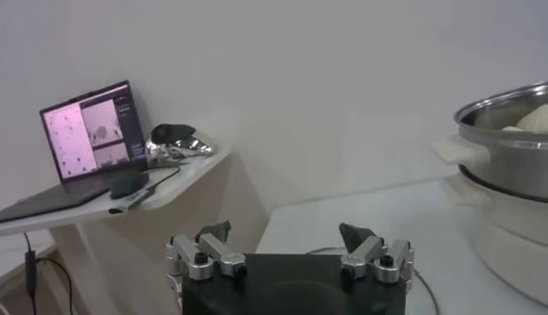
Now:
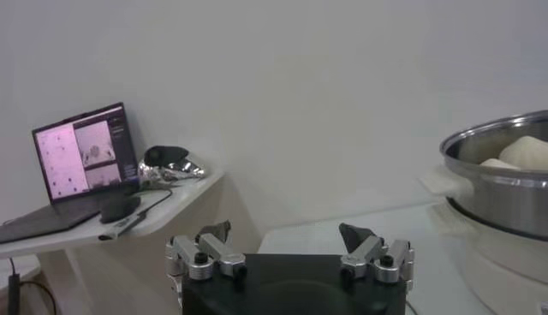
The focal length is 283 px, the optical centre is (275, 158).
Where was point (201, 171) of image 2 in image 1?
[208, 149]
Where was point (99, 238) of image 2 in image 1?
[110, 211]
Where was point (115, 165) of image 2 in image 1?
[122, 144]
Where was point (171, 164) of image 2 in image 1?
[178, 142]
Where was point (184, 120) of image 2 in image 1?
[190, 97]
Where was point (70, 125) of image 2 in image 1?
[77, 105]
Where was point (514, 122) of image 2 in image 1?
[534, 91]
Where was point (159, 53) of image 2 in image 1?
[163, 29]
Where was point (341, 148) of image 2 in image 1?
[349, 124]
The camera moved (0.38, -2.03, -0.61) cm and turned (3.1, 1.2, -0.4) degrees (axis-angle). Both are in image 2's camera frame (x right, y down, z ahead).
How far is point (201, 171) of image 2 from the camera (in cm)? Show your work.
Match in image 1: (208, 149)
Lens distortion: small
Without the rotation = (208, 149) rotated by (-3.1, -1.2, 0.4) degrees = (202, 164)
Disparity in y = 164 − 171 = -7 px, too small to triangulate
Depth by eye ≈ 75.1 cm
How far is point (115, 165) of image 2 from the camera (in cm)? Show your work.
Match in image 1: (122, 144)
Lens distortion: small
Without the rotation = (122, 144) rotated by (-3.1, -1.2, 0.4) degrees = (115, 158)
Disparity in y = 158 − 165 = -7 px, too small to triangulate
Depth by eye ≈ 81.8 cm
